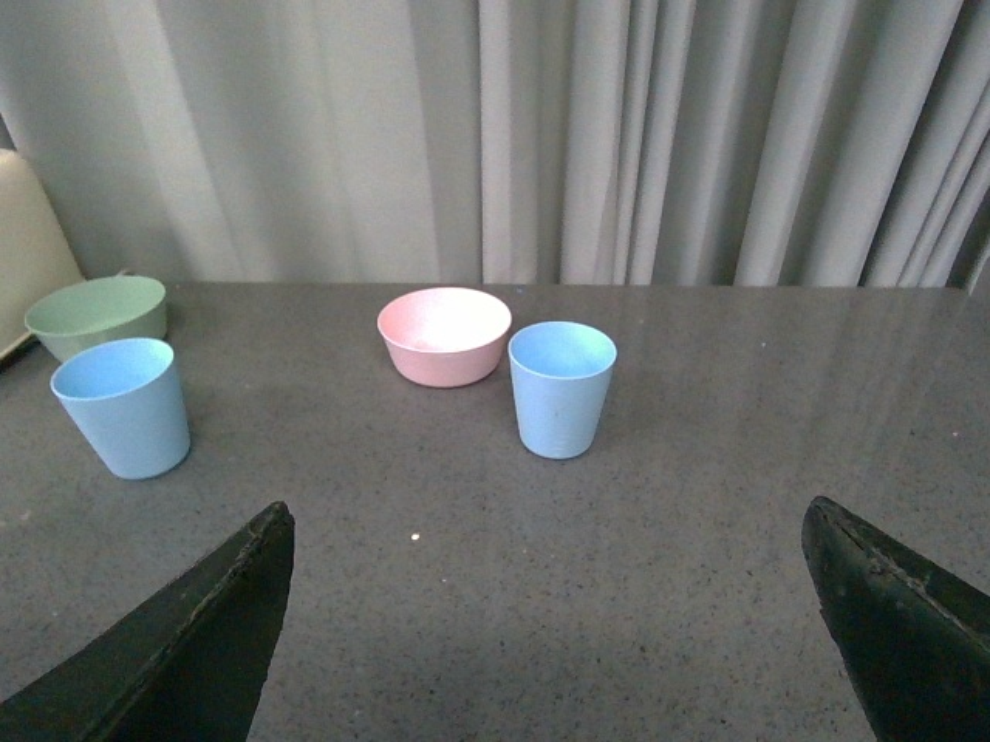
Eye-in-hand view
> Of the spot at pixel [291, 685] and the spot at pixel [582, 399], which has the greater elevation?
spot at pixel [582, 399]
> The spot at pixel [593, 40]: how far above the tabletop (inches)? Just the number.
10.4
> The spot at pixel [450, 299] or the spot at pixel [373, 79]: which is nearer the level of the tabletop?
spot at pixel [450, 299]
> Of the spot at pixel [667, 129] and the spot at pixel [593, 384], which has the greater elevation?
spot at pixel [667, 129]
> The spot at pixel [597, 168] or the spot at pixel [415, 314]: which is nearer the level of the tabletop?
spot at pixel [415, 314]
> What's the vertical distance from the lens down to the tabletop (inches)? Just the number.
12.0
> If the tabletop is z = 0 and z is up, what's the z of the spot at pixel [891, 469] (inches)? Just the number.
0.0
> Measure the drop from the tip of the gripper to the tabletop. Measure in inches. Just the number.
9.1
